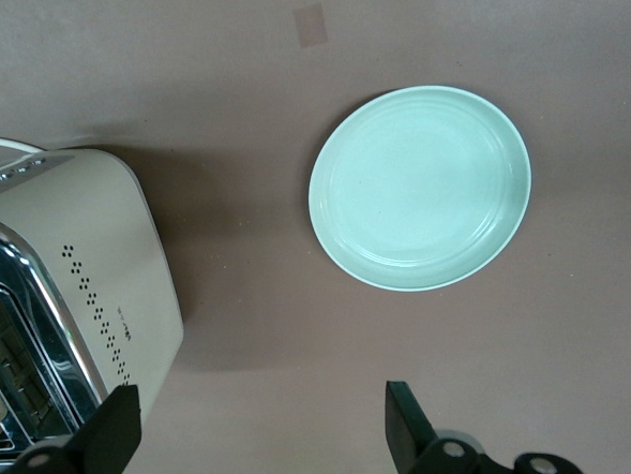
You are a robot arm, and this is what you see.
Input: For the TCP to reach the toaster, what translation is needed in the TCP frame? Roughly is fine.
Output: Left: 14 cm / up: 0 cm / forward: 11 cm
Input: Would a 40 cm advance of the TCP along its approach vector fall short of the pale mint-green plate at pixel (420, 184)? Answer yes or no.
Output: No
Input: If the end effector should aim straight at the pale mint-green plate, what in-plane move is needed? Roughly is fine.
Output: Right: 13 cm / up: 9 cm
